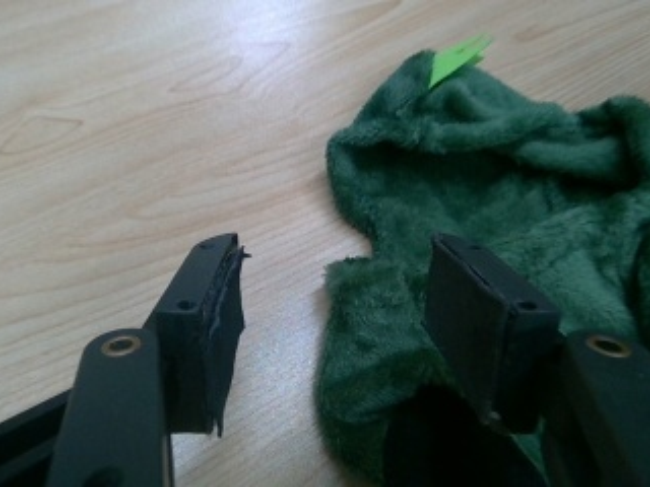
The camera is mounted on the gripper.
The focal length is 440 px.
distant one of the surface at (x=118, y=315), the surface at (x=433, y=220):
The surface at (x=433, y=220).
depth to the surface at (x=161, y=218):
151 mm.
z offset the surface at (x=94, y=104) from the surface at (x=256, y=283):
24 mm.
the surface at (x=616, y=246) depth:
147 mm.
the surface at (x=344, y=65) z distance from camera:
203 mm.
